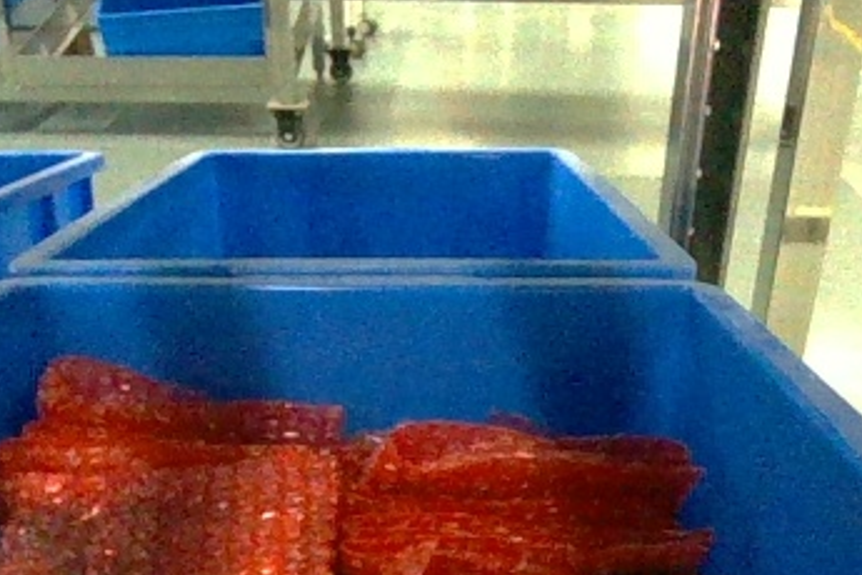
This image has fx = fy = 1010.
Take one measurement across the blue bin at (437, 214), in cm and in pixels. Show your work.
Real span ~ 34.4 cm
Endpoints: (98, 214), (640, 214)
Apparent span = 640 - 98 = 542 px
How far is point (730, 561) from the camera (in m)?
0.386
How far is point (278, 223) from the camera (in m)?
0.941
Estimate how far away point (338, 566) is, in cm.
37.9
